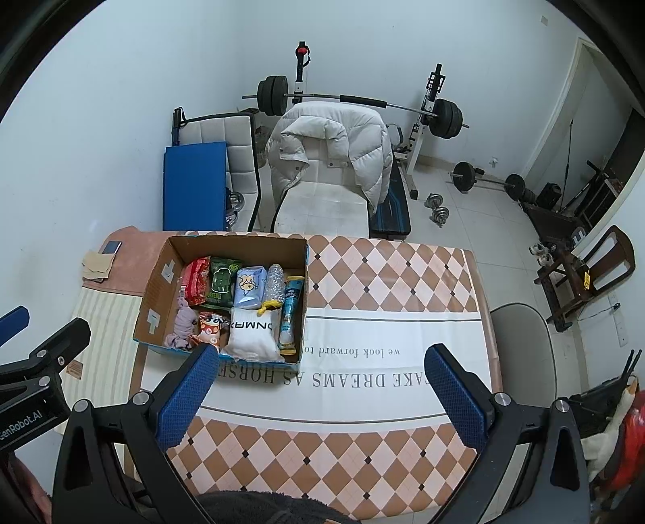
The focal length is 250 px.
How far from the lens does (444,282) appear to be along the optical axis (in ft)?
2.02

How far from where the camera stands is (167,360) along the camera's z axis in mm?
462

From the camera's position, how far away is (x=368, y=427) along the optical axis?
425mm

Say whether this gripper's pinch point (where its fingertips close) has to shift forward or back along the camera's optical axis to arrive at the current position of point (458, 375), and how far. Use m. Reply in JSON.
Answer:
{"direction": "back", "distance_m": 0.047}

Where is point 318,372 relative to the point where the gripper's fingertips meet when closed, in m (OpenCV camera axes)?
(-0.002, 0.167, 0.354)

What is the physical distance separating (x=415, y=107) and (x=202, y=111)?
180.3cm

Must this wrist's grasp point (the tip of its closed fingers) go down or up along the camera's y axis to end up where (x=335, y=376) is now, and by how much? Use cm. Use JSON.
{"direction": "down", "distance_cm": 17.6}

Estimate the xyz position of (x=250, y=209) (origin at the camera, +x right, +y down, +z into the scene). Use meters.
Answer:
(-0.334, -0.311, 1.138)

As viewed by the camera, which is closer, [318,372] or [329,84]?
[318,372]

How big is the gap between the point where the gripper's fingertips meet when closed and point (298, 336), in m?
0.39

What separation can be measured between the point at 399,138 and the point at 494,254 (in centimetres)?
140.6

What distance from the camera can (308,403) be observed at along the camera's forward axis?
44.7 centimetres

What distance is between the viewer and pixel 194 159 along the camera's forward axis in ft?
3.04

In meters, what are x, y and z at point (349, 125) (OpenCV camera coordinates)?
(0.142, -0.695, 0.999)

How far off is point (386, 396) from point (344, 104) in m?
1.19

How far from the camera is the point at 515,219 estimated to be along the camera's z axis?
2.04 m

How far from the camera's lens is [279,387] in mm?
461

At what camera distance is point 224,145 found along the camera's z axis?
0.95 m

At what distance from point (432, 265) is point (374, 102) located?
1521 mm

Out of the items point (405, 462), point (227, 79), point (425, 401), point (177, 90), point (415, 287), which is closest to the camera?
point (405, 462)

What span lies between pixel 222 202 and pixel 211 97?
860mm

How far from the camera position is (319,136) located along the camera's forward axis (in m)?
1.03

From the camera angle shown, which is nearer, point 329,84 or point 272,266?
point 272,266

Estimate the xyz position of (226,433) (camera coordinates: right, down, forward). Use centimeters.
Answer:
(-18.8, 32.4, 39.7)

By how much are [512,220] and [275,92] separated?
2.57 meters

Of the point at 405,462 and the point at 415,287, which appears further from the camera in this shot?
the point at 415,287

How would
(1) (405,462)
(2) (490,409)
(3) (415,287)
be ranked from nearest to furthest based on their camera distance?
1. (2) (490,409)
2. (1) (405,462)
3. (3) (415,287)
